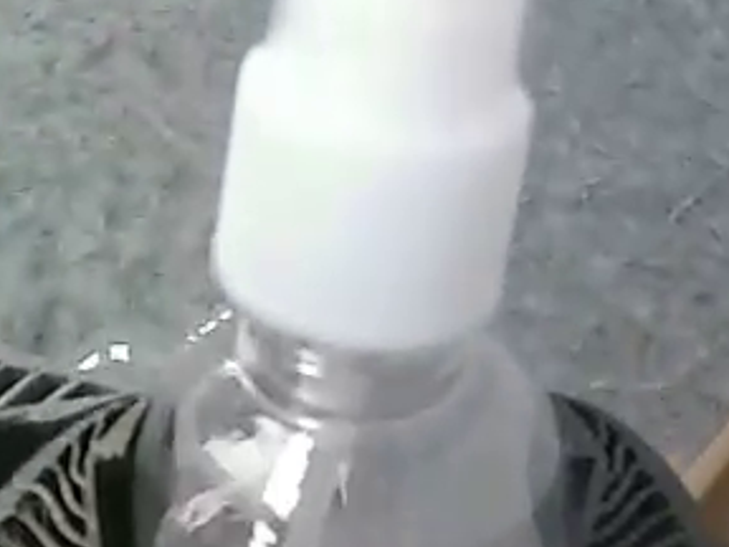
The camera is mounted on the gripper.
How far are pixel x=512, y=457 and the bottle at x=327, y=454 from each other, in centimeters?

1.8 cm

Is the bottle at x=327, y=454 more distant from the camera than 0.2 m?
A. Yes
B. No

B.

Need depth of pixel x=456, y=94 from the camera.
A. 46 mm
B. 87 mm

B.

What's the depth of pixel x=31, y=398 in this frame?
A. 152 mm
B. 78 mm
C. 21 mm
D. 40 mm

A.

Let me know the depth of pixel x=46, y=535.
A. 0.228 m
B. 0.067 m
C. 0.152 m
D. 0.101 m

D.

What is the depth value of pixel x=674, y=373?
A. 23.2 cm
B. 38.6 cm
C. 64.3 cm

B.

